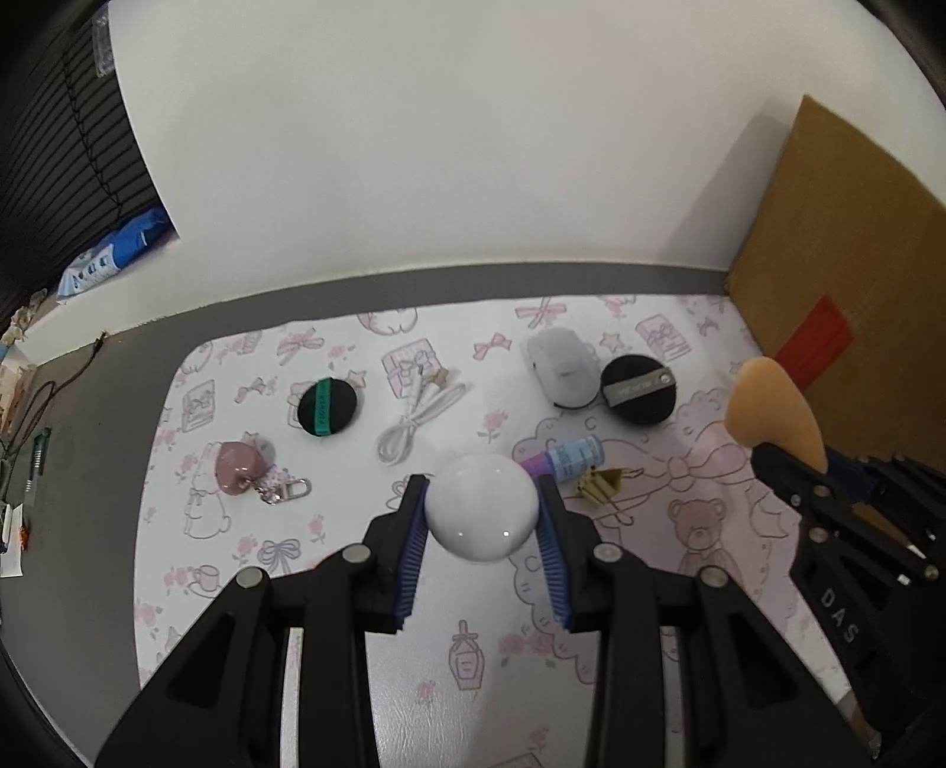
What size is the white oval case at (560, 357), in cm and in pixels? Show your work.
Actual size: about 5.9 cm
Endpoints: (545, 328), (586, 406)
Apparent size = sqrt((586 - 545)^2 + (406 - 328)^2) = 88 px
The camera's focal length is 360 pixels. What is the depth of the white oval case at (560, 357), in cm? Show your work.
Depth = focal length * actual size / apparent size = 360 * 5.9 / 88 = 24.1 cm
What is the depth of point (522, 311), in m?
0.273
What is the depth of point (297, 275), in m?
0.289
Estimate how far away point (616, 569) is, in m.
0.068
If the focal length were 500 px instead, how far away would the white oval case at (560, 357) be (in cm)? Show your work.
Depth = focal length * actual size / apparent size = 500 * 5.9 / 88 = 33.5 cm
